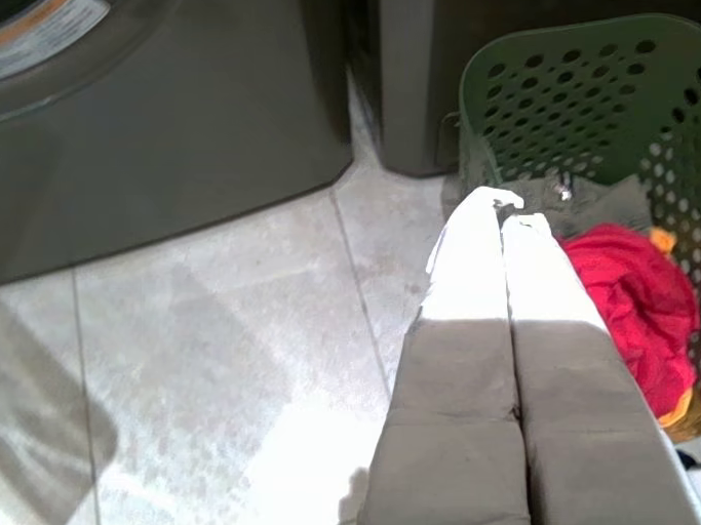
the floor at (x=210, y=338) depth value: 82 cm
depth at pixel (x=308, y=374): 79 cm
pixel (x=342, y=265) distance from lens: 85 cm
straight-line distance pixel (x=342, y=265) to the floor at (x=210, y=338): 18 cm
